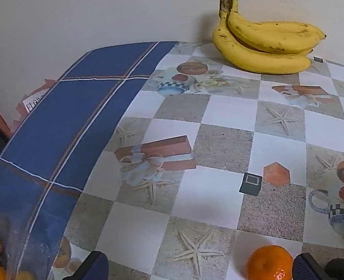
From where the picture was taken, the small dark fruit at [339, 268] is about 120 millimetres away.
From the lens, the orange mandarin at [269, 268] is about 128 millimetres away.
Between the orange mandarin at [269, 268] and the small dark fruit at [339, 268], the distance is 69 millimetres.
